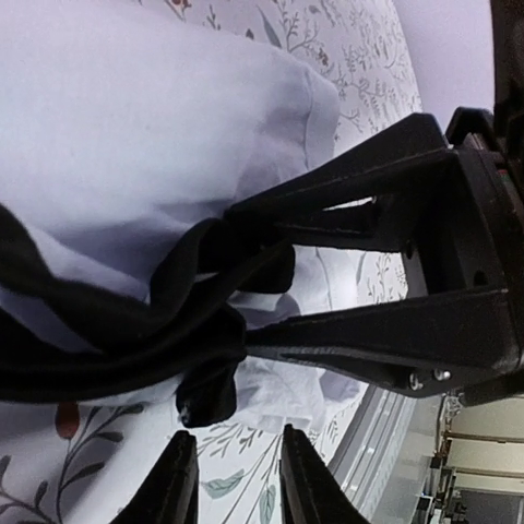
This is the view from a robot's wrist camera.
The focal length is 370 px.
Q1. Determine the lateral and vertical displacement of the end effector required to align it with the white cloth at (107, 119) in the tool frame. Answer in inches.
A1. 1.4in left / 3.2in up

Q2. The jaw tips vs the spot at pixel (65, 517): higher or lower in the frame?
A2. higher

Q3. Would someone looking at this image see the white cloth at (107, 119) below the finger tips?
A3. no

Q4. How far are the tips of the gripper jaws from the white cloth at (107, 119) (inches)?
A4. 3.7in

